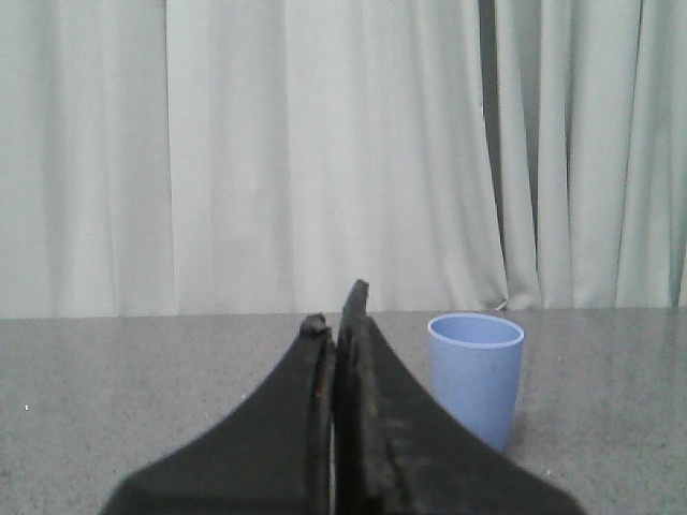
**Question:** camera distance: point (559, 241) less than point (19, 340)?
**Answer:** no

**Question:** please estimate depth for point (435, 49)
(Unit: centimeters) A rough figure will do. Answer in a sentence.
**Answer:** The scene depth at point (435, 49) is 77 centimetres.

**Question:** what is distance of point (325, 230) to the camera
(Unit: centimeters) A rough figure will do. Answer in a sentence.
**Answer:** Judging by eye, point (325, 230) is 82 centimetres from the camera.

**Question:** What is the depth value of point (559, 224)? (Unit: centimeters) A rough figure will do. Answer in a sentence.
**Answer:** Point (559, 224) sits 83 centimetres from the camera.

**Question:** what is distance between point (435, 49) and point (325, 230)
(Unit: centimeters) A rough figure will do. Answer in a sentence.
**Answer:** The distance of point (435, 49) from point (325, 230) is about 31 centimetres.

**Question:** What's the distance between point (559, 224) and point (19, 340)? (Unit: centimeters) A rough figure will do. Tell me briefly.
**Answer:** Straight-line distance, point (559, 224) to point (19, 340): 81 centimetres.

**Question:** How far into the scene is point (232, 69), counting from the camera? (Unit: centimeters) A rough figure will do. Answer in a sentence.
**Answer:** From the lens, point (232, 69) is about 77 centimetres away.

